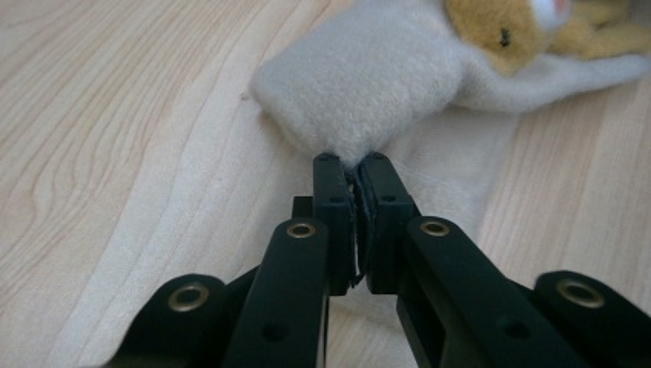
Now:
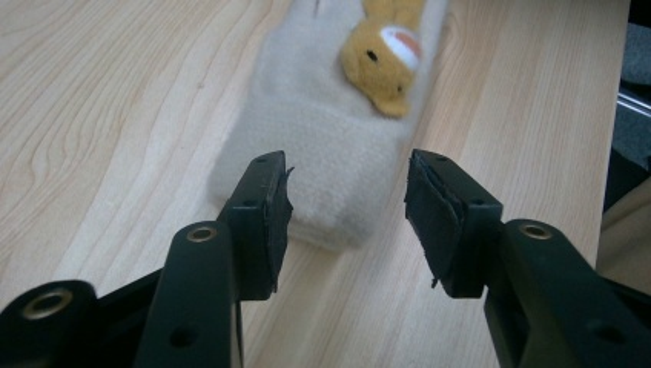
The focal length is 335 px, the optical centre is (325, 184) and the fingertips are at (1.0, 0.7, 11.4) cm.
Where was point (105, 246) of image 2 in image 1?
[120, 310]
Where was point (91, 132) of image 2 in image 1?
[107, 154]
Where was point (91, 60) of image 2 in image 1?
[111, 61]
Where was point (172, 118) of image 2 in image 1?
[208, 139]
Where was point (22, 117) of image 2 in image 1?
[25, 131]
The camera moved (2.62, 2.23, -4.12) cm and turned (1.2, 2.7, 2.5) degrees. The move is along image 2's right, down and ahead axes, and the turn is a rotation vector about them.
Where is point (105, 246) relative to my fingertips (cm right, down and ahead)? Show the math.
In image 1: (120, 310)
Lens distortion: small
Without the rotation = (120, 310) rotated by (-1.2, -2.7, -2.5) degrees = (102, 332)
Parallax in y = 332 - 246 = 86 px
Pixels from centre = 332 - 184 = 148 px
Depth = (focal length * move down - pixels from centre * move ahead) / parallax = (335 * 2.23 - 148 * (-4.12)) / 86 = (747.05 - (-609.76)) / 86 = 1356.81 / 86 = 15.8 cm
Right of the camera = (x - centre x) * depth / focal length = (105 - 325) * 15.8 / 335 = -10.4 cm
Down from the camera = (y - centre y) * depth / focal length = (246 - 184) * 15.8 / 335 = 2.9 cm
Offset = (right, down, depth) - fingertips = (-10.4, 2.9, 15.8) - (1.0, 0.7, 11.4) = (-11.4, 2.2, 4.4) cm
Between the fingers? no
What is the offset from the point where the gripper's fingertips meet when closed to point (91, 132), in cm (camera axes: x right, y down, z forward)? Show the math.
In image 1: (107, 154)
Lens distortion: small
Without the rotation = (107, 154) rotated by (-1.2, -2.7, -2.5) degrees = (83, 170)
Parallax in y = 170 - 132 = 38 px
Pixels from centre = 170 - 184 = -14 px
Depth = (focal length * move down - pixels from centre * move ahead) / parallax = (335 * 2.23 - (-14) * (-4.12)) / 38 = (747.05 - 57.68) / 38 = 689.37 / 38 = 18.1 cm
Right of the camera ~ -12.8 cm
Down from the camera ~ -2.8 cm
Offset = (right, down, depth) - fingertips = (-12.8, -2.8, 18.1) - (1.0, 0.7, 11.4) = (-13.8, -3.5, 6.7) cm
Between the fingers? no
